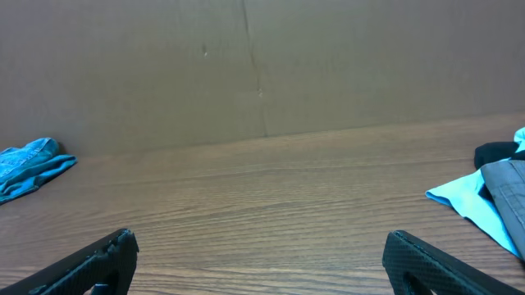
The approach-axis offset between the TCP and the grey cloth at (504, 173) is 8 inches.
The lateral correction needed for the grey cloth at (504, 173) is to the right.
